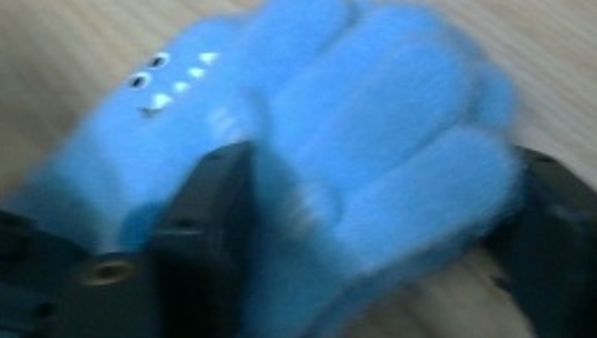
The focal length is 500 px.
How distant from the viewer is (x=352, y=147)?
0.098 meters

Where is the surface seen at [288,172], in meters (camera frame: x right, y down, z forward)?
(-0.002, 0.001, 0.086)

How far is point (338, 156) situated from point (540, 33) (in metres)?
0.064

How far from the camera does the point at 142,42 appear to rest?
0.145 meters

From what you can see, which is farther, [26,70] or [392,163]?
[26,70]

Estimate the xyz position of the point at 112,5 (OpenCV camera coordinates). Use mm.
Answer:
(-55, -49, 152)

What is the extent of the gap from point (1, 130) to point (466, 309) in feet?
0.432

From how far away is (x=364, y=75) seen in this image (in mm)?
89

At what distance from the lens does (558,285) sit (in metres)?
0.070

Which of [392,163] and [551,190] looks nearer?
[551,190]

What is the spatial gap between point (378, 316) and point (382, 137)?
0.038 metres

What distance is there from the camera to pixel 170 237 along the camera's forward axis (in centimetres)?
6.7

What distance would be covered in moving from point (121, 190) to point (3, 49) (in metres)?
0.091

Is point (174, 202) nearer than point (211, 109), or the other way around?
point (174, 202)

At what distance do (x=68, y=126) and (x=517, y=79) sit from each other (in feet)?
0.387

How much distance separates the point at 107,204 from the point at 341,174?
0.044 meters

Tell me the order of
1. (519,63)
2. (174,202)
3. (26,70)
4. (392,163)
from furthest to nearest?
(26,70), (519,63), (392,163), (174,202)

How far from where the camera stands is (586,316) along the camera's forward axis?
0.068 meters

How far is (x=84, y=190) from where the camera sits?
99 millimetres

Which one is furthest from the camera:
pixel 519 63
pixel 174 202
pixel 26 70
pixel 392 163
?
pixel 26 70

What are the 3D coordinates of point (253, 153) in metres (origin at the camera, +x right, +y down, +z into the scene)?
(-0.008, -0.003, 0.090)

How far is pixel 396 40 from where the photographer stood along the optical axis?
89 mm

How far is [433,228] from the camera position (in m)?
0.091
